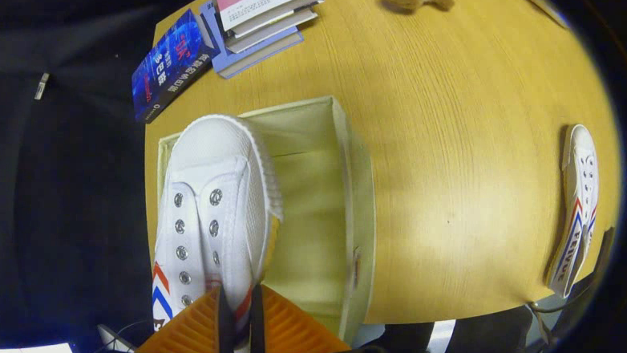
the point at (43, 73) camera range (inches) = 19.2
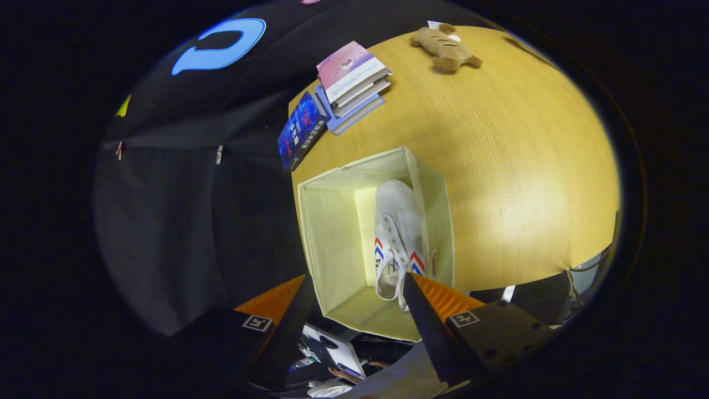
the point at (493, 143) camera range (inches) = 7.7
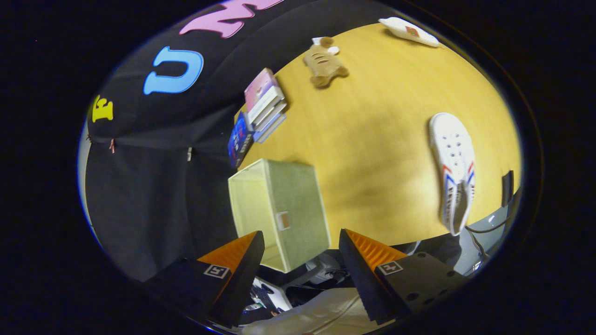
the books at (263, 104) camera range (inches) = 16.3
